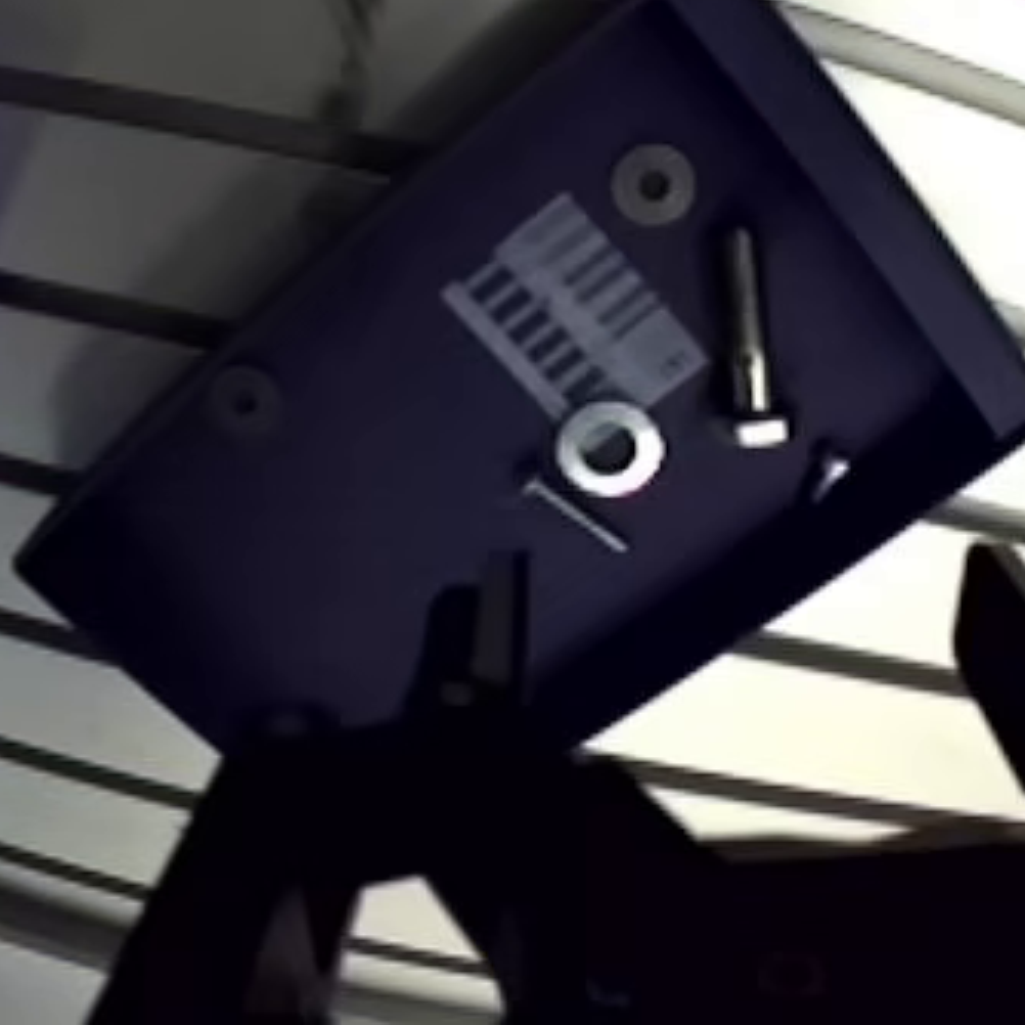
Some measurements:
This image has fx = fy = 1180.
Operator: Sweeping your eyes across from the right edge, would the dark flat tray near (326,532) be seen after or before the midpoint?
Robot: after
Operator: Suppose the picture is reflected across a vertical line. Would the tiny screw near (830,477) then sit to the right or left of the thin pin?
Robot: left
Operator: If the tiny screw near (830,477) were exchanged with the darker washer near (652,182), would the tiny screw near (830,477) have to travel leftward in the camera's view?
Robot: yes
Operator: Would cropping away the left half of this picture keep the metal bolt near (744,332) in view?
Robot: yes
